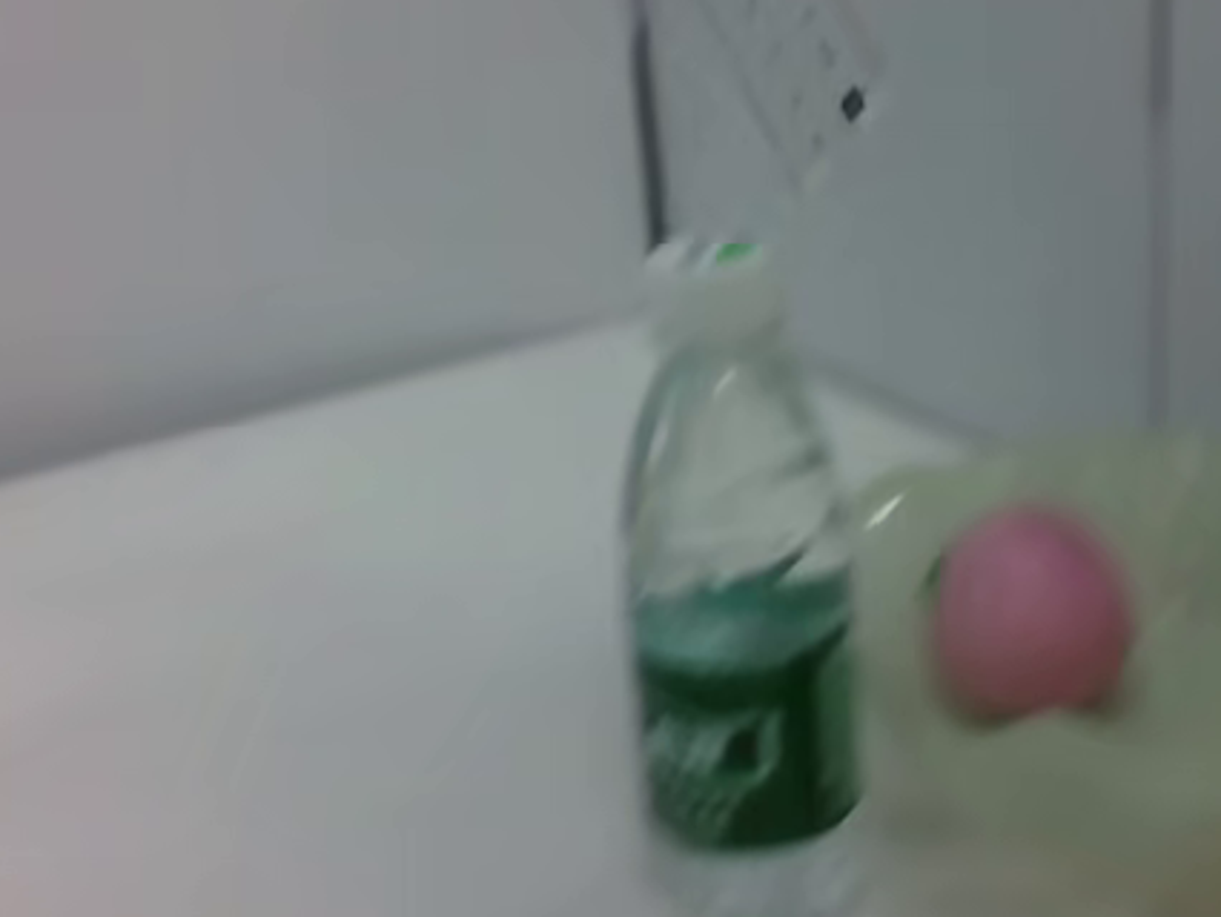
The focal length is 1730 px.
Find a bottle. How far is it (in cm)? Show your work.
Position in the image: (735, 511)
Opposite edges: (631, 599), (846, 590)
Span in pixels = sqrt((846 - 631)^2 + (599 - 590)^2) = 215 px
True span ≈ 5.6 cm
Depth = focal length * true span / span in pixels = 1730 * 5.6 / 215 = 45.1 cm
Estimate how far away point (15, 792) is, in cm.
56.7
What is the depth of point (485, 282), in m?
0.95
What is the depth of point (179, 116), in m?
0.86
